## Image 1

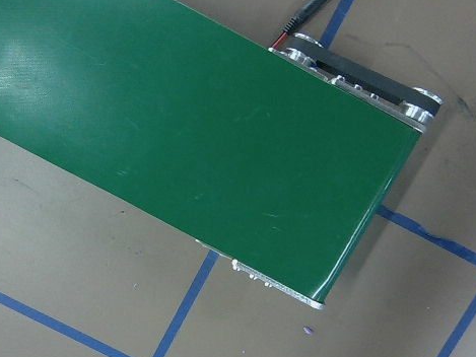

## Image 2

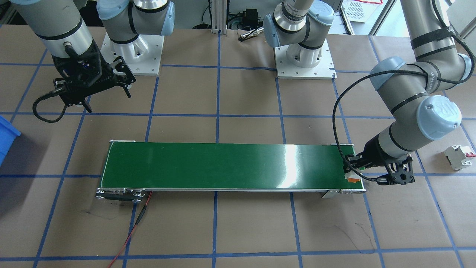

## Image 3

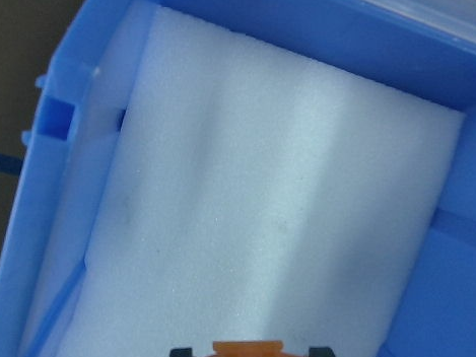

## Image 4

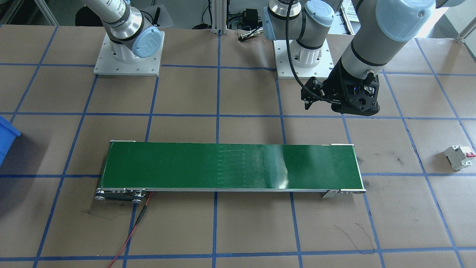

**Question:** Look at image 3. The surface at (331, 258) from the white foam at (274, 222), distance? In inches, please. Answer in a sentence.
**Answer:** From the surface at (331, 258) to the white foam at (274, 222) it is 1.7 inches.

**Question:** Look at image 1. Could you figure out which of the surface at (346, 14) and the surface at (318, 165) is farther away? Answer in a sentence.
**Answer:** Comparing how far the surface at (346, 14) and the surface at (318, 165) are from the camera, the farther is the surface at (346, 14).

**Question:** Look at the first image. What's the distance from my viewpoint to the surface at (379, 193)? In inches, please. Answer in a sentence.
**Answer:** The distance between the lens and the surface at (379, 193) is 14.1 inches.

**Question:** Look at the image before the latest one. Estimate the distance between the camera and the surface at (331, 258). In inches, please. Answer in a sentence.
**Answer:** Looking through the camera, the surface at (331, 258) is about 11.3 inches away.

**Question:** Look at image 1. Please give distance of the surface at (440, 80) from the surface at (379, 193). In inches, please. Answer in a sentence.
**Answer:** Measured point to point, the surface at (440, 80) and the surface at (379, 193) are 5.2 inches apart.

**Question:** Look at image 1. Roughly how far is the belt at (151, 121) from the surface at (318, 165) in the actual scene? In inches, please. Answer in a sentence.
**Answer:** The surface at (318, 165) lies at a distance from the belt at (151, 121) of about 5.1 inches.

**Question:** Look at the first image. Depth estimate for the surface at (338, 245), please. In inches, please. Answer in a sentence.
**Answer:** From the lens, the surface at (338, 245) is about 14.1 inches away.

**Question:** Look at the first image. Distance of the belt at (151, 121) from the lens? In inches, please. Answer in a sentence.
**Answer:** Measured from the camera, the belt at (151, 121) is 13.7 inches away.

